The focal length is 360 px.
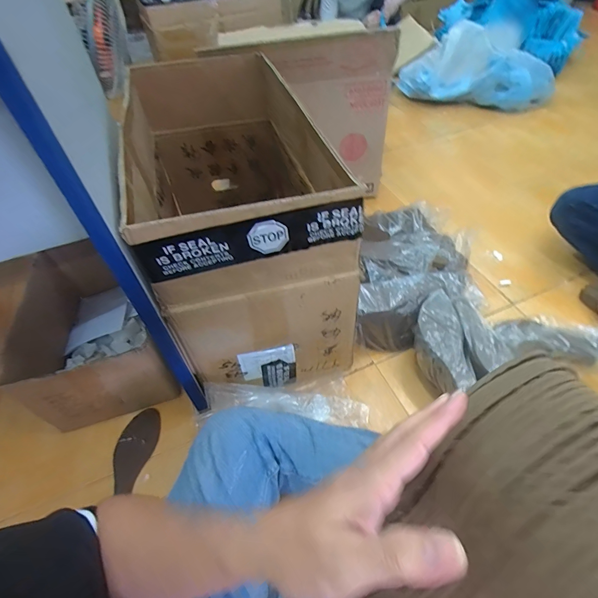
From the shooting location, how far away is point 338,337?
68.8cm

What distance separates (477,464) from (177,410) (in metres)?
0.675

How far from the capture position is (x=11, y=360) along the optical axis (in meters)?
0.789

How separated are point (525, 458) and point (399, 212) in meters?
0.931

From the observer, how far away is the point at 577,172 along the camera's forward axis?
1.276 meters

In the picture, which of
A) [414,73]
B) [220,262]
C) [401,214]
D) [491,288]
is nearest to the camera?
[220,262]

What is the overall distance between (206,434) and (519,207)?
1162mm

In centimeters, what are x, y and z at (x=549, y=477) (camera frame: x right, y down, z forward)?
(13.0, 9.3, 18.6)

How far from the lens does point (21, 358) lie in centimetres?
80.8

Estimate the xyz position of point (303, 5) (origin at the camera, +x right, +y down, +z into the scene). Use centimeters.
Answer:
(2.3, -152.4, 185.7)

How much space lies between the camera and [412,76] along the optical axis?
1636 millimetres

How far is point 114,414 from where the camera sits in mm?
758

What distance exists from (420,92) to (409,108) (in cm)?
9.0

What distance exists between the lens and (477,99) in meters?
1.581

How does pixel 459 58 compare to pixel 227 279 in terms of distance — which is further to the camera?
pixel 459 58

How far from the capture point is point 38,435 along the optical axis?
0.753 metres

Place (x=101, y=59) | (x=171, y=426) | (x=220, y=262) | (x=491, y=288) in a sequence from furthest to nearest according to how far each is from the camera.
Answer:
(x=101, y=59) > (x=491, y=288) > (x=171, y=426) > (x=220, y=262)

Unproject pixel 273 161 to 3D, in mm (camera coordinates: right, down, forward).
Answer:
(-74, -403, 1047)

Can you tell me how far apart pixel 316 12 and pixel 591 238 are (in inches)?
71.36

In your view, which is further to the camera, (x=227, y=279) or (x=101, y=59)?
(x=101, y=59)

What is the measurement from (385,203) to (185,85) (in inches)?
28.44

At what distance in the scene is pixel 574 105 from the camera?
177.7 cm

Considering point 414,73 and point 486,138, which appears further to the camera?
point 414,73
